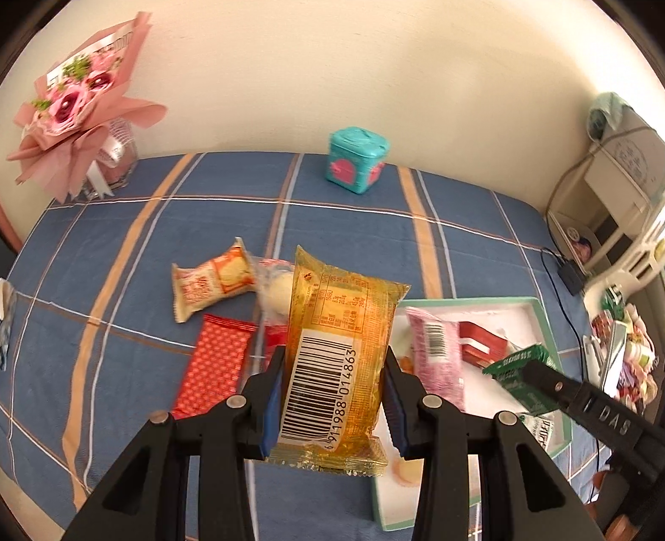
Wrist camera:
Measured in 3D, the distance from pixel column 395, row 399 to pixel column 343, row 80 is 19.5 inches.
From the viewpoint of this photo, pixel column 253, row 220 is 13.5 inches away.
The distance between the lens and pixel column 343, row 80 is 15.1 inches.
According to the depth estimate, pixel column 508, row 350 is 9.9 inches from the camera.
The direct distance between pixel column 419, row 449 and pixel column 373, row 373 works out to 1.6 inches.
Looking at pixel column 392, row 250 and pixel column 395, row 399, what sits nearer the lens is pixel column 395, row 399.
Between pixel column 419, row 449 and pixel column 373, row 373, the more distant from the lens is pixel column 373, row 373.
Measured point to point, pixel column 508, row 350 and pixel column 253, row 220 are 14.6 inches apart.
